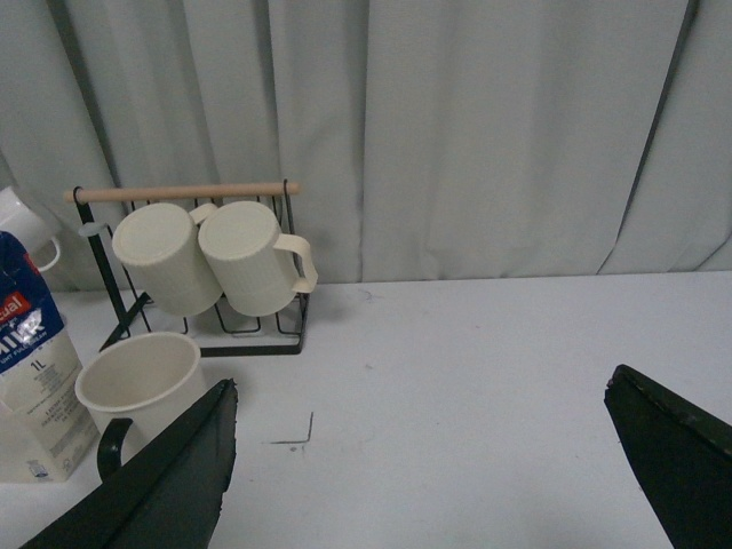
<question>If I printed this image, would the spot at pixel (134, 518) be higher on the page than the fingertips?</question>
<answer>No.</answer>
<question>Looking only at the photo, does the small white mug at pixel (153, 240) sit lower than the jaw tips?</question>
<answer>No.</answer>
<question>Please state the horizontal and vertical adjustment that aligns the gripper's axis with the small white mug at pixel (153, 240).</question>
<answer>Left: 8.0 in / down: 4.2 in.</answer>
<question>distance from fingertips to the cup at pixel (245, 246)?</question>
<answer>About 13.2 in.</answer>
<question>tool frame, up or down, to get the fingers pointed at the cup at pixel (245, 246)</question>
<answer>Down.</answer>
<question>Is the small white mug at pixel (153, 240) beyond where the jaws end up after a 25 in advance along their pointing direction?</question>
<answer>No.</answer>
